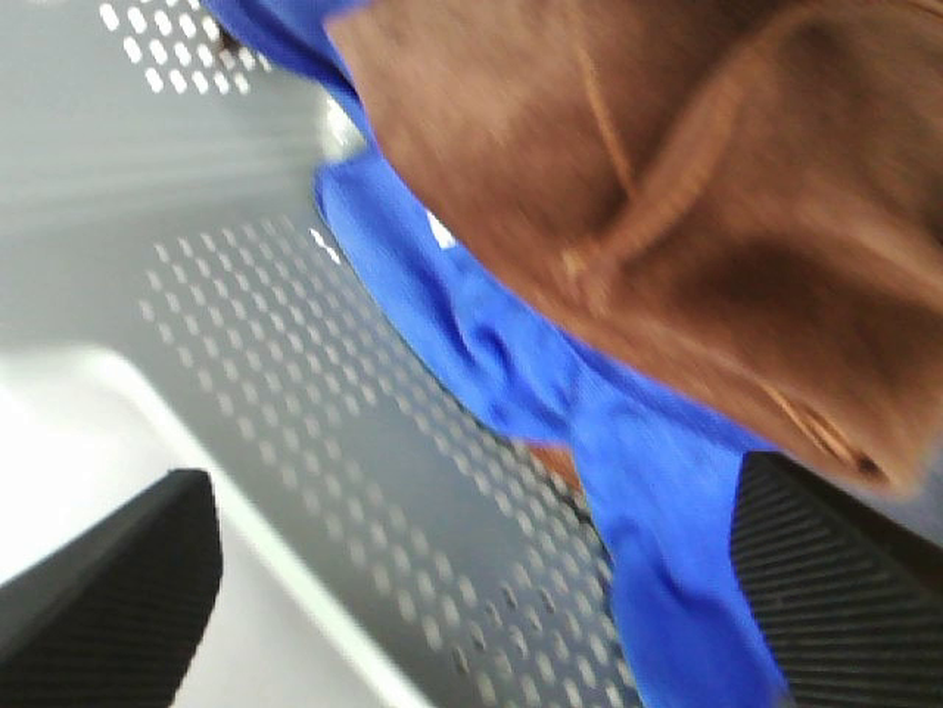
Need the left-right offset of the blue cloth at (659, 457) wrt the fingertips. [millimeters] Right 63 mm
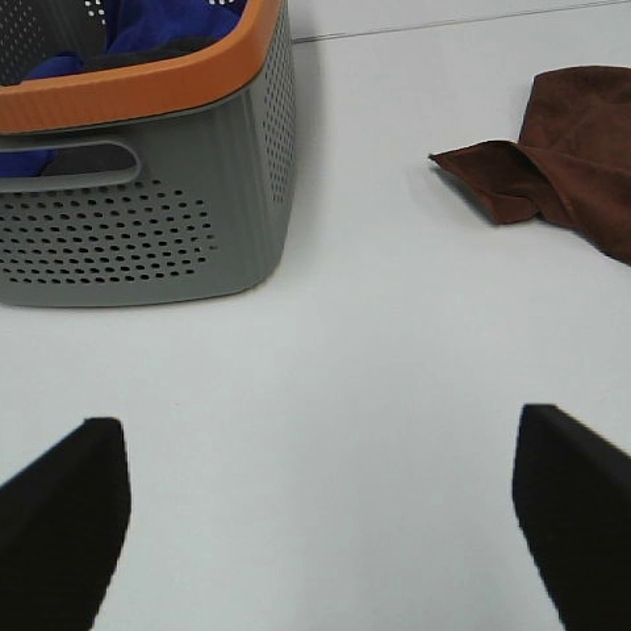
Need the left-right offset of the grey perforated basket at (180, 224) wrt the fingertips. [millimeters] Left 80 mm
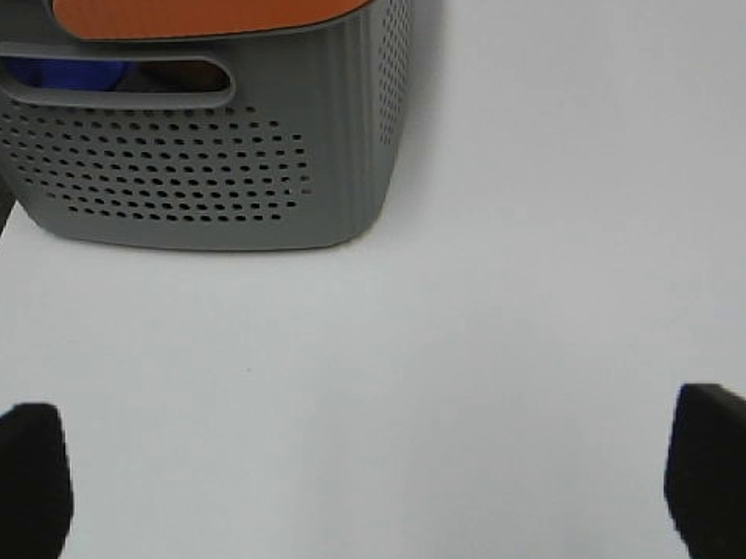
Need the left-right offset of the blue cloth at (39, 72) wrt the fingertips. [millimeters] Left 194 mm
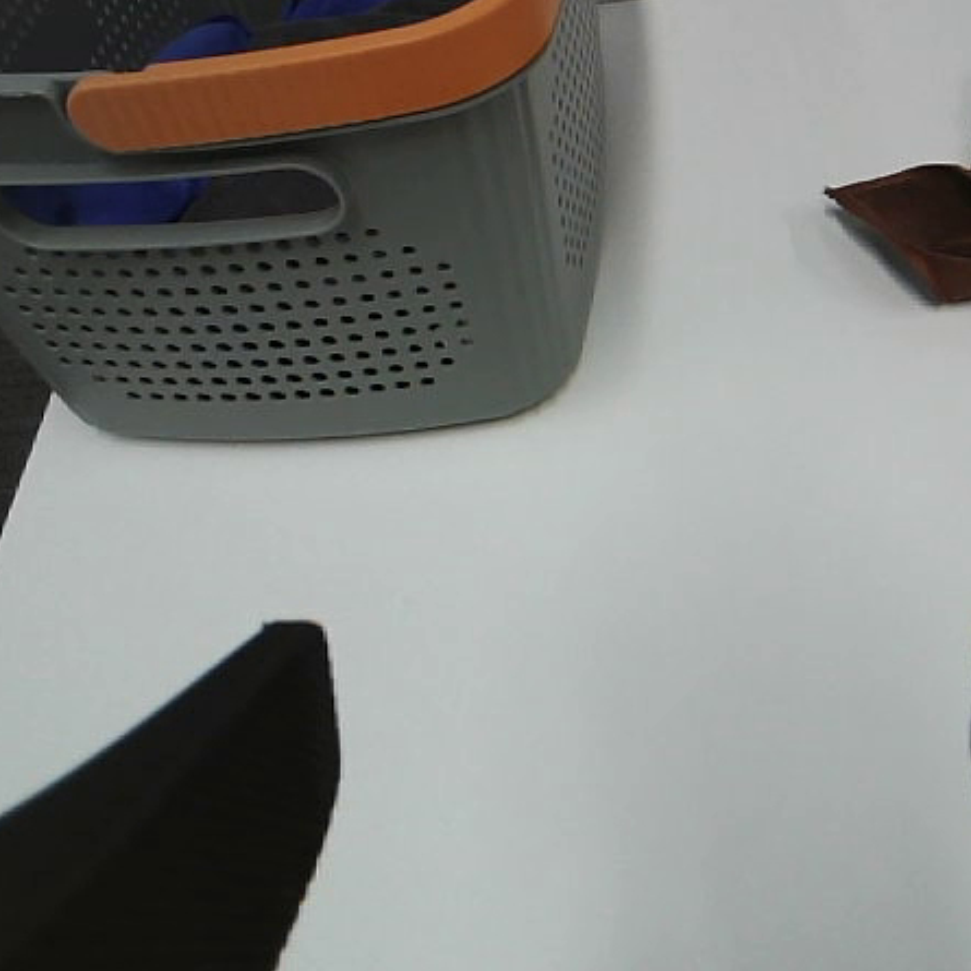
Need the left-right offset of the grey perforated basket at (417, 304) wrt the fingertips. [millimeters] Left 82 mm
